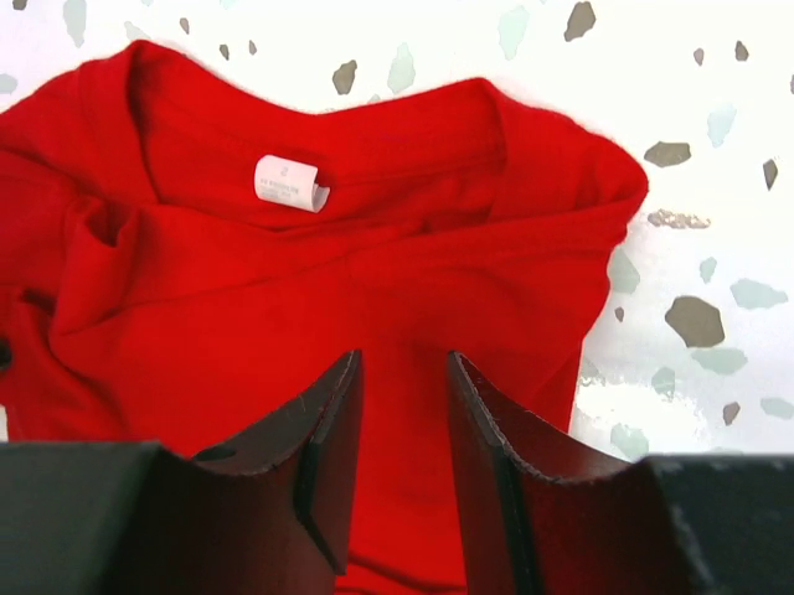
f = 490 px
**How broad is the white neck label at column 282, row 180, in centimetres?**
I'd put it at 1.5 centimetres.

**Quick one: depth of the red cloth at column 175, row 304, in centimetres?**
Its depth is about 20.3 centimetres.

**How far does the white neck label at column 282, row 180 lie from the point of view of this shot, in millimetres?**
I'd say 173 millimetres.

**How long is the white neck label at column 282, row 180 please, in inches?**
Roughly 1.1 inches at its longest.

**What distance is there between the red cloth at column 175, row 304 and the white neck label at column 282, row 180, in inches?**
3.0 inches

